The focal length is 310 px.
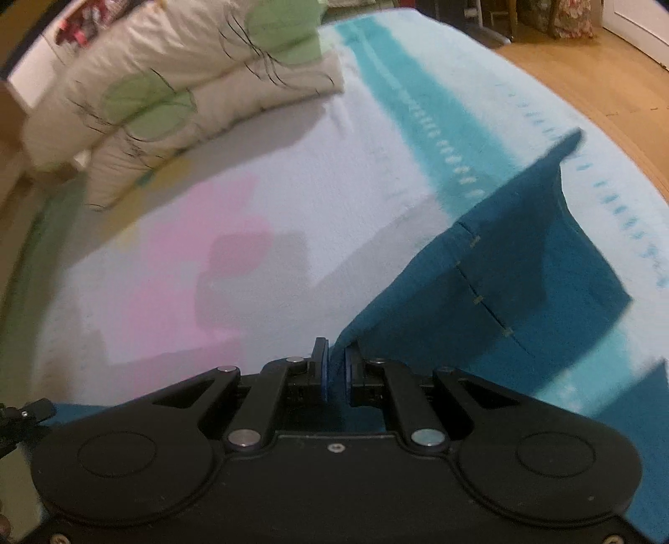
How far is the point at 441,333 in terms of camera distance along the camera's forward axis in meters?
0.213

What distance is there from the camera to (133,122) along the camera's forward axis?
397 mm

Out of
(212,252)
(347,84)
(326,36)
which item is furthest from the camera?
(326,36)

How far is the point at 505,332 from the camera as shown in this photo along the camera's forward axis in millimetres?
196

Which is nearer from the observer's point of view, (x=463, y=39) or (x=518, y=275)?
(x=518, y=275)

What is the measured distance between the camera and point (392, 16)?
576 mm

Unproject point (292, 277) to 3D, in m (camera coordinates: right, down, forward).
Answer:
(-0.045, -0.005, 0.304)

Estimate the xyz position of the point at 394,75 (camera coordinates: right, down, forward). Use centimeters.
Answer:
(9.2, -33.8, 42.6)

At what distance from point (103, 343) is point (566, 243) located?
566mm

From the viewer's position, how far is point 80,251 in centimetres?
49.6

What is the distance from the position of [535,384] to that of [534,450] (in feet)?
0.602

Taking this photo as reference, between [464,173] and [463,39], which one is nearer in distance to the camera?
[464,173]

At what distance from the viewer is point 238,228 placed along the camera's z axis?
1.171ft

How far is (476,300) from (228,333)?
0.757 feet

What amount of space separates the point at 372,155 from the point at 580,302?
273 mm

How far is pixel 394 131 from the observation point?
1.181 ft

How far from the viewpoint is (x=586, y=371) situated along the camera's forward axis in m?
0.183

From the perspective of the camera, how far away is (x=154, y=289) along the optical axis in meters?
0.361

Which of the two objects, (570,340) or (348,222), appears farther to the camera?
(348,222)

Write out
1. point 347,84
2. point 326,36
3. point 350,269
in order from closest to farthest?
1. point 350,269
2. point 347,84
3. point 326,36

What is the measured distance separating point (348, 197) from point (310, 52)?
271 millimetres

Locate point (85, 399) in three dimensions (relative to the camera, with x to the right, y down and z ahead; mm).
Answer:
(-366, 169, 321)

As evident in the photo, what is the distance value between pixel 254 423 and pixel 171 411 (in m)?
0.021
